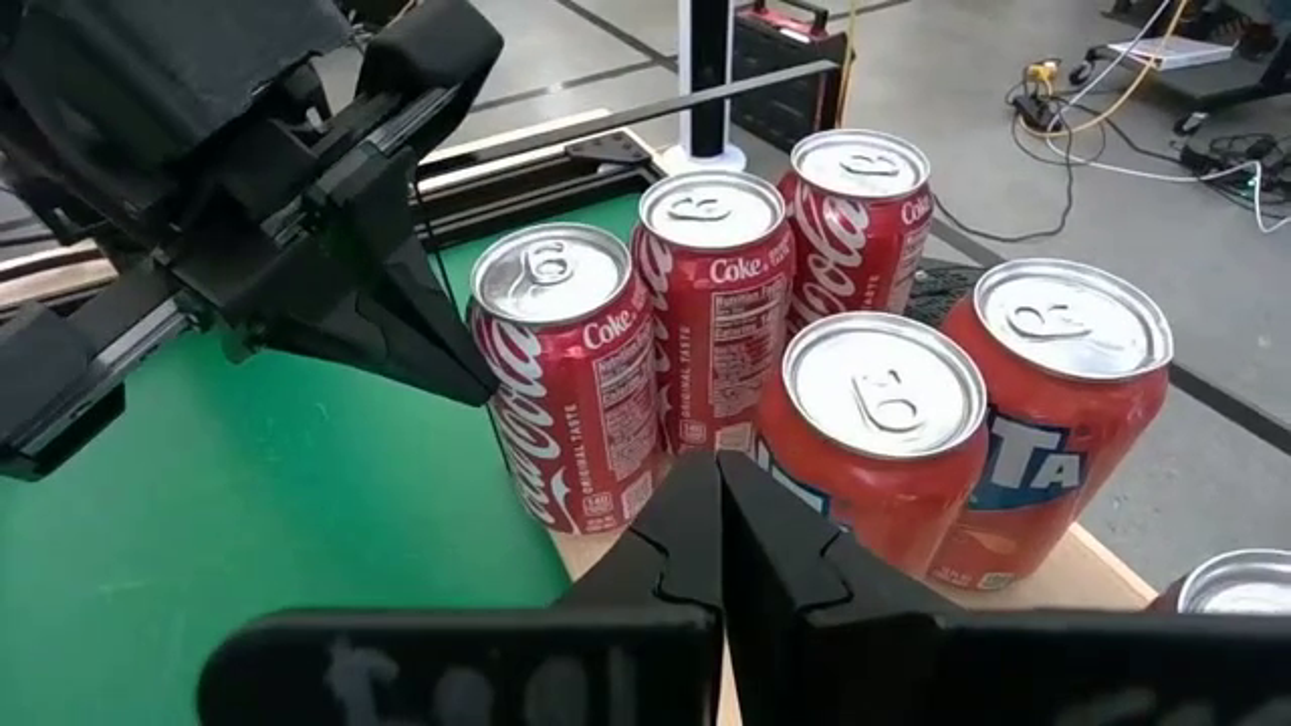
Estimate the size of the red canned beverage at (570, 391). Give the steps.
Actual size ≈ 12.6 cm
Edge pixels: (546, 224), (590, 530)
Apparent size = sqrt((590 - 546)^2 + (530 - 224)^2) = 309 px
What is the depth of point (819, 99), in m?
2.172
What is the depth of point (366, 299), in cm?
20.5
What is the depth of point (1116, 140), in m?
2.275
